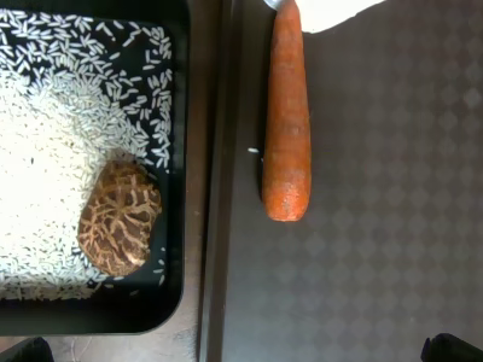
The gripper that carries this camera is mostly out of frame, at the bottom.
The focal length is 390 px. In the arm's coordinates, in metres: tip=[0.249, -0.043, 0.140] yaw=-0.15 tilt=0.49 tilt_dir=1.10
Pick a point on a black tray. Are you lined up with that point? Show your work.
Black tray: pixel (396, 269)
Where the gripper would land: (197, 273)
Error right in the picture ≈ 0.132 m
Error up in the picture ≈ 0.002 m
Picture right, in the arm's axes = (cos(yaw), sin(yaw)) = (cos(-0.15), sin(-0.15)) = (0.989, -0.149)
Picture up, in the arm's axes = (-sin(yaw), cos(yaw)) = (0.149, 0.989)
Move = error right * picture right + error up * picture up = 0.132 * (0.989, -0.149) + 0.002 * (0.149, 0.989) = (0.131, -0.018) m
Goal = tip + move = (0.249, -0.043) + (0.131, -0.018) = (0.380, -0.061) m
Distance to move = sqrt(0.131^2 + (-0.018)^2) = 0.132 m
Lined up (within 0.02 m)? 0.132 >= 0.02, so no
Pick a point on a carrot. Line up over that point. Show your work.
Carrot: pixel (289, 144)
Where the gripper would land: (197, 273)
Error right in the picture ≈ 0.049 m
Error up in the picture ≈ 0.077 m
Picture right, in the arm's axes = (cos(yaw), sin(yaw)) = (cos(-0.15), sin(-0.15)) = (0.989, -0.149)
Picture up, in the arm's axes = (-sin(yaw), cos(yaw)) = (0.149, 0.989)
Move = error right * picture right + error up * picture up = 0.049 * (0.989, -0.149) + 0.077 * (0.149, 0.989) = (0.060, 0.069) m
Goal = tip + move = (0.249, -0.043) + (0.060, 0.069) = (0.309, 0.026) m
Distance to move = sqrt(0.060^2 + 0.069^2) = 0.091 m
Lined up before moving (within 0.02 m)? 0.091 >= 0.02, so no
